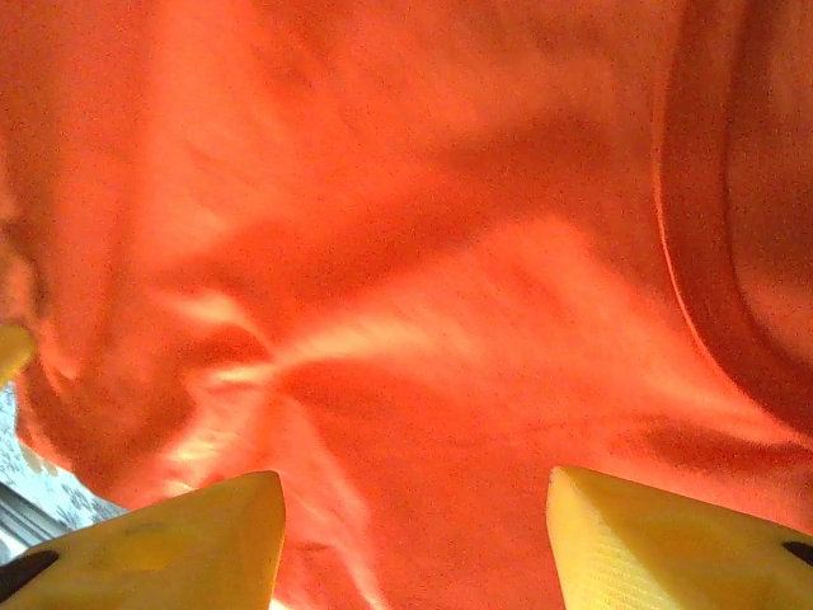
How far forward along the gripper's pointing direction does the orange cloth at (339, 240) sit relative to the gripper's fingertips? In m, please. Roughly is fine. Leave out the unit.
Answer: 0.11
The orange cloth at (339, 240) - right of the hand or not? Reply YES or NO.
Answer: NO
